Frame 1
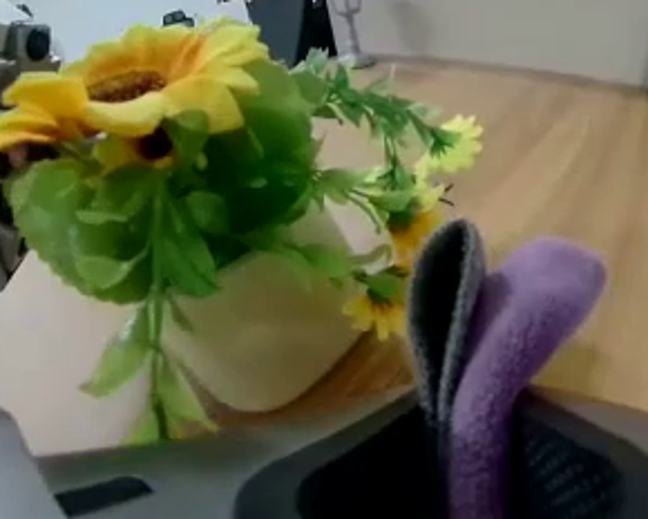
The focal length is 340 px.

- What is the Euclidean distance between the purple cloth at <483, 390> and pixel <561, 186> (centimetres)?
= 21.3
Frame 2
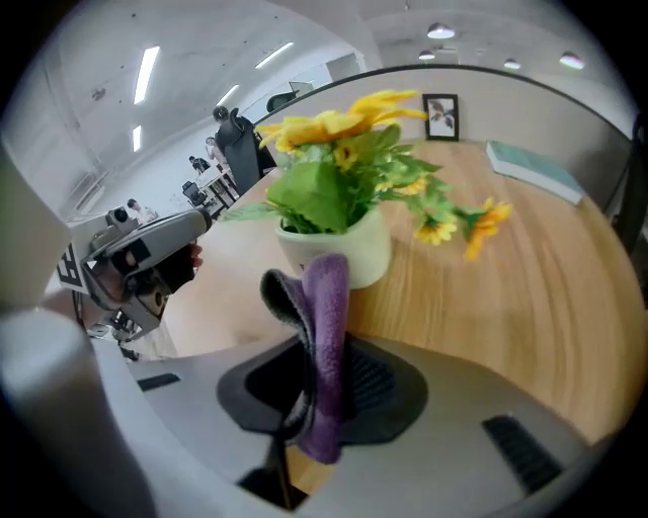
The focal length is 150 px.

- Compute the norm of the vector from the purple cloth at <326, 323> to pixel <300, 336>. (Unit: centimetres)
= 1.8
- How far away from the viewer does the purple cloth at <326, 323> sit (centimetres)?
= 8.5
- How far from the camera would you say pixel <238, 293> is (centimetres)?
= 22.5
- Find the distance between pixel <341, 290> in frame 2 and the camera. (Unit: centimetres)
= 9.6
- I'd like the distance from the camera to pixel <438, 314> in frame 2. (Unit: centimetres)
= 12.1
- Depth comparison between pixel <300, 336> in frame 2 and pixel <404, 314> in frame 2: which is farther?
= pixel <404, 314> in frame 2
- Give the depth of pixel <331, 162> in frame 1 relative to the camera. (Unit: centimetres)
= 33.0
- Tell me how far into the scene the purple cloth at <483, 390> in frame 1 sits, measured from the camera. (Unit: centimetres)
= 7.8
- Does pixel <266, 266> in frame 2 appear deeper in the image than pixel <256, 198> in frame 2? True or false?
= false
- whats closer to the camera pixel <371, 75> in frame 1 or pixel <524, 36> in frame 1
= pixel <524, 36> in frame 1
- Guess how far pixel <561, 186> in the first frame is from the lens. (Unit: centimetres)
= 20.9
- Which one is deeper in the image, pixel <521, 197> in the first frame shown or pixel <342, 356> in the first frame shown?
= pixel <521, 197> in the first frame shown
